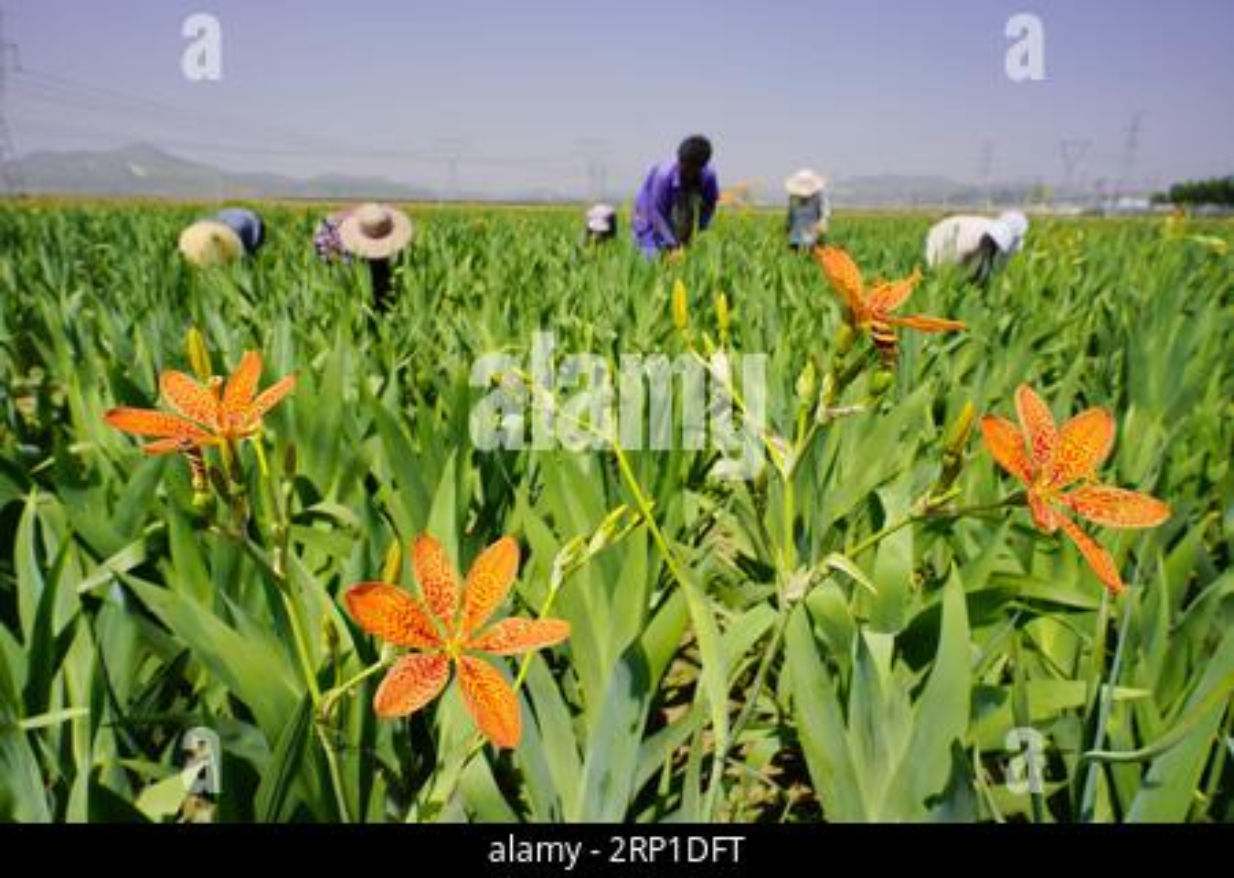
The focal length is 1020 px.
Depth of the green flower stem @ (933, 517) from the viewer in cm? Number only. 27.6
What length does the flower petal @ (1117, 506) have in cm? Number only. 2.9
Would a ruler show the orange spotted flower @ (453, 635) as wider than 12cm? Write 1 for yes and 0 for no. 0
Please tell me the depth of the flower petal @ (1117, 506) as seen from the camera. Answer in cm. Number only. 26.7
